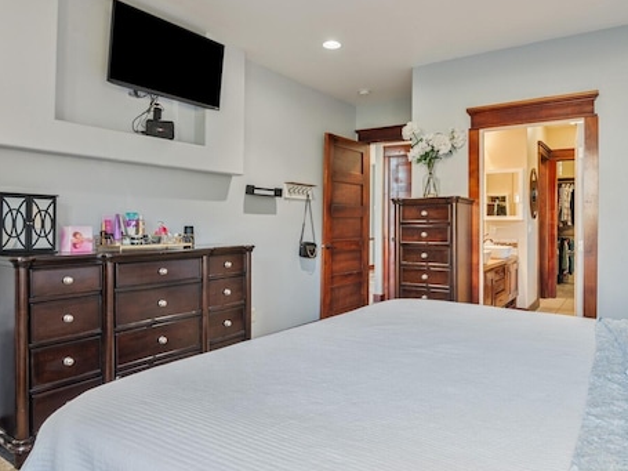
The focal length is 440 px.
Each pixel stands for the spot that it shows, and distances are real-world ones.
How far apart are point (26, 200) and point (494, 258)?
4.22 m

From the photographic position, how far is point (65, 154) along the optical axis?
108 inches

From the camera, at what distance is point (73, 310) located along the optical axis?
2448mm

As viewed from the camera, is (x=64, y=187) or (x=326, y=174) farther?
(x=326, y=174)

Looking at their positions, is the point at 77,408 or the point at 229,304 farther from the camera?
the point at 229,304

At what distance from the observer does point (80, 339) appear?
97.6 inches

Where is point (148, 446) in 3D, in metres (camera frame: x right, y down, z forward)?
(-0.33, 0.43, 0.93)

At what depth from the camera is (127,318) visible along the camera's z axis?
8.83 feet

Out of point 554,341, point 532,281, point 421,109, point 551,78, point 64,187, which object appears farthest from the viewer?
point 532,281

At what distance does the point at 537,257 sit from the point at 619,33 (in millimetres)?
3708

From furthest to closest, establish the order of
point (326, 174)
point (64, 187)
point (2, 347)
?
point (326, 174) → point (64, 187) → point (2, 347)

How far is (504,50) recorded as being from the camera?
3.58 meters

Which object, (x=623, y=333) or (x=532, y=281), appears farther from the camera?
(x=532, y=281)

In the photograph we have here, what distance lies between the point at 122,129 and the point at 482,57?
2974mm

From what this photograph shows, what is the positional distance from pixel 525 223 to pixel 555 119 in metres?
2.40

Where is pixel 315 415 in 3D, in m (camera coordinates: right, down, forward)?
(0.01, 0.42, 1.03)

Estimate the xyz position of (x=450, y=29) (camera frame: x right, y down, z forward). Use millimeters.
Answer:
(1044, -1567, 3231)

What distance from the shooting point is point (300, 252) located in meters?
4.69

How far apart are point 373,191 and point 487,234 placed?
177 cm

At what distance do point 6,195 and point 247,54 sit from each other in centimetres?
228

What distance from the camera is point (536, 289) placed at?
5992 mm

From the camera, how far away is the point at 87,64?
116 inches

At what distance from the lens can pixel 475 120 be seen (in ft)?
12.3
